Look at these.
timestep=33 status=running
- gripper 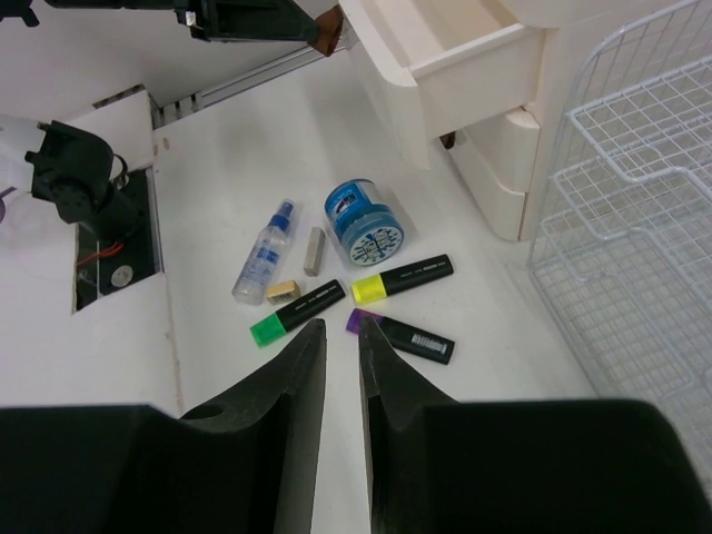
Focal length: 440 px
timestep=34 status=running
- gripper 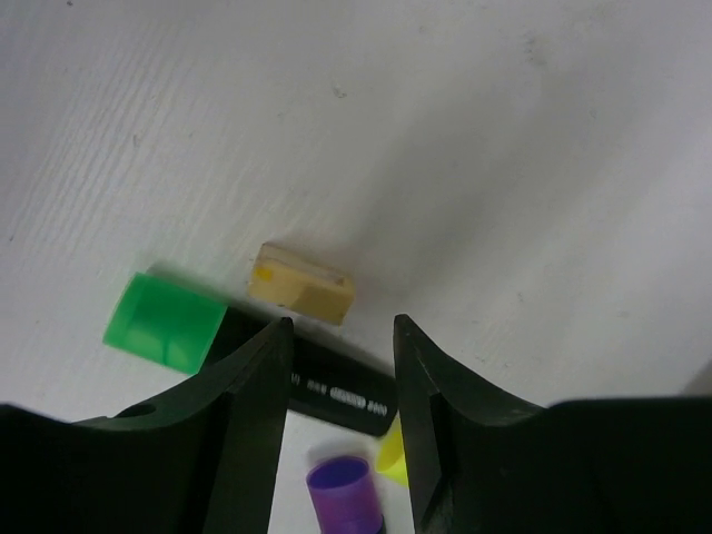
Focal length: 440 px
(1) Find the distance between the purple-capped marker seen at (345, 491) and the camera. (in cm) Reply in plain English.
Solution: 17.3 centimeters from the camera.
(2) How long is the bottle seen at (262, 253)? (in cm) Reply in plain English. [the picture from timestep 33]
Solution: 13.3 centimeters or so.
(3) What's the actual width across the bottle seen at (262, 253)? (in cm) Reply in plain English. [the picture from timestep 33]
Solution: roughly 3.6 centimeters
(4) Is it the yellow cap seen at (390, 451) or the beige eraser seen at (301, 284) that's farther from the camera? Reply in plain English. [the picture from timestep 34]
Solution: The yellow cap is the farther one.
